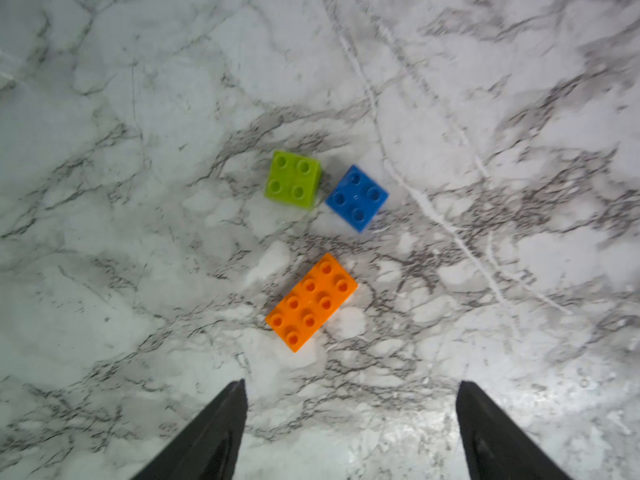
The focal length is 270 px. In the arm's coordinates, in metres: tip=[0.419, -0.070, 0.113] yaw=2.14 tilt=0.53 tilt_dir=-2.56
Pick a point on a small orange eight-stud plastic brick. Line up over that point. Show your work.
Small orange eight-stud plastic brick: at (326, 287)
Going straight down, the gripper lands at: (348, 322)
Error right in the picture ≈ -0.015 m
Error up in the picture ≈ 0.025 m
Picture right, in the arm's axes = (cos(yaw), sin(yaw)) = (cos(2.14), sin(2.14)) = (-0.539, 0.842)
Picture up, in the arm's axes = (-sin(yaw), cos(yaw)) = (-0.842, -0.539)
Move = error right * picture right + error up * picture up = -0.015 * (-0.539, 0.842) + 0.025 * (-0.842, -0.539) = (-0.013, -0.026) m
Target = tip + move = (0.419, -0.070) + (-0.013, -0.026) = (0.406, -0.096) m
Length of the move = sqrt((-0.013)^2 + (-0.026)^2) = 0.029 m
Lined up to begin with (within 0.02 m)? 0.029 >= 0.02, so no
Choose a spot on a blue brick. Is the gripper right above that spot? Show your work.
Blue brick: at (356, 200)
Going straight down, the gripper lands at: (348, 322)
Error right in the picture ≈ 0.006 m
Error up in the picture ≈ 0.079 m
Picture right, in the arm's axes = (cos(yaw), sin(yaw)) = (cos(2.14), sin(2.14)) = (-0.539, 0.842)
Picture up, in the arm's axes = (-sin(yaw), cos(yaw)) = (-0.842, -0.539)
Move = error right * picture right + error up * picture up = 0.006 * (-0.539, 0.842) + 0.079 * (-0.842, -0.539) = (-0.070, -0.038) m
Target = tip + move = (0.419, -0.070) + (-0.070, -0.038) = (0.349, -0.108) m
Length of the move = sqrt((-0.070)^2 + (-0.038)^2) = 0.080 m
Lined up (within 0.02 m)? 0.080 >= 0.02, so no
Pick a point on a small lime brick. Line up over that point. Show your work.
Small lime brick: at (293, 179)
Going straight down, the gripper lands at: (348, 322)
Error right in the picture ≈ -0.036 m
Error up in the picture ≈ 0.093 m
Picture right, in the arm's axes = (cos(yaw), sin(yaw)) = (cos(2.14), sin(2.14)) = (-0.539, 0.842)
Picture up, in the arm's axes = (-sin(yaw), cos(yaw)) = (-0.842, -0.539)
Move = error right * picture right + error up * picture up = -0.036 * (-0.539, 0.842) + 0.093 * (-0.842, -0.539) = (-0.059, -0.080) m
Target = tip + move = (0.419, -0.070) + (-0.059, -0.080) = (0.360, -0.150) m
Length of the move = sqrt((-0.059)^2 + (-0.080)^2) = 0.099 m
Lined up to begin with (within 0.02 m)? 0.099 >= 0.02, so no
